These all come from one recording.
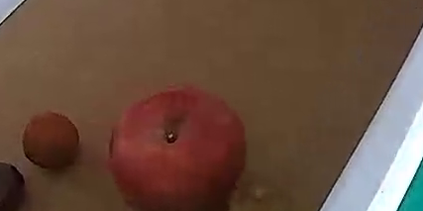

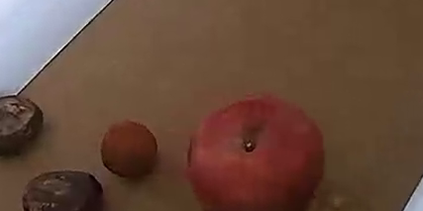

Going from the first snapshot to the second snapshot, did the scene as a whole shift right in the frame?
Yes
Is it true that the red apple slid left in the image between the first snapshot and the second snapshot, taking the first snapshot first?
No
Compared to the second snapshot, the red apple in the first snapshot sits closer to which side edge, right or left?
Left
